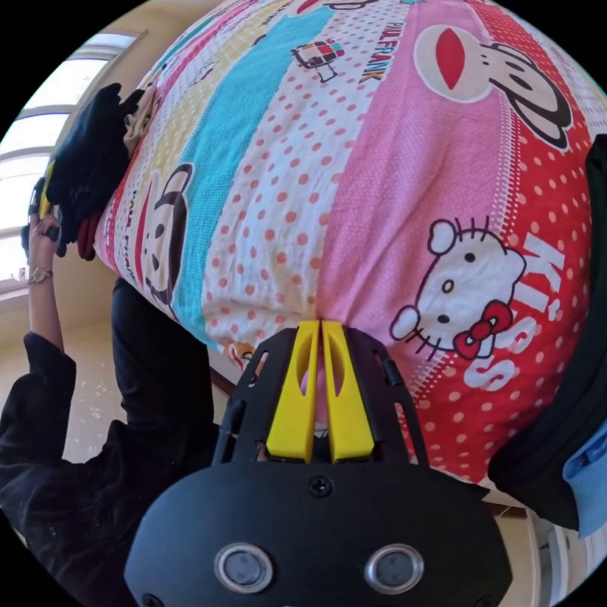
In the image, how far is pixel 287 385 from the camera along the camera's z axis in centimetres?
7.7

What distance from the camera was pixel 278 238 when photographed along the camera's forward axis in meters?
0.134

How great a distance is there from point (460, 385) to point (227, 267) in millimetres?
179

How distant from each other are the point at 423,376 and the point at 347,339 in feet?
0.166

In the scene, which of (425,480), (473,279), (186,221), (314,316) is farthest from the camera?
(186,221)

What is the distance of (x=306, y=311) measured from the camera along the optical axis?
0.128m

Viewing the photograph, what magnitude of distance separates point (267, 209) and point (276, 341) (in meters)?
0.094

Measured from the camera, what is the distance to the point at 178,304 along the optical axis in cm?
19.1

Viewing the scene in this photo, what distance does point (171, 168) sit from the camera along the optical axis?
0.624ft

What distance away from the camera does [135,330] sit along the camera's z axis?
300 mm

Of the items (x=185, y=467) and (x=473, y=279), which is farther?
(x=185, y=467)

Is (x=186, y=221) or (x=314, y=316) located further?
(x=186, y=221)

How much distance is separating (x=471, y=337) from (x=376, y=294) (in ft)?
0.186

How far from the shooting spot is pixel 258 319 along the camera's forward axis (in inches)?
5.83

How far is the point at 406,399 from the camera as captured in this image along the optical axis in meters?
0.067

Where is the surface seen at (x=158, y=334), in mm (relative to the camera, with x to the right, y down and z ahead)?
(-267, 49, 324)

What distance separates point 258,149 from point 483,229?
17.1 centimetres

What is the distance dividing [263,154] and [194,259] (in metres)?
0.106

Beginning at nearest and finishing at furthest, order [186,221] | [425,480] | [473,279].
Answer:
[425,480] → [473,279] → [186,221]

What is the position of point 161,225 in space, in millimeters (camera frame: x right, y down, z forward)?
(-157, -89, 193)

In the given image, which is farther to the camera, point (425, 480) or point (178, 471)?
point (178, 471)

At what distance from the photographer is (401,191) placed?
97mm

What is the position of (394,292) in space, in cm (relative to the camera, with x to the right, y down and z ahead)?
(4.7, -0.7, 10.1)
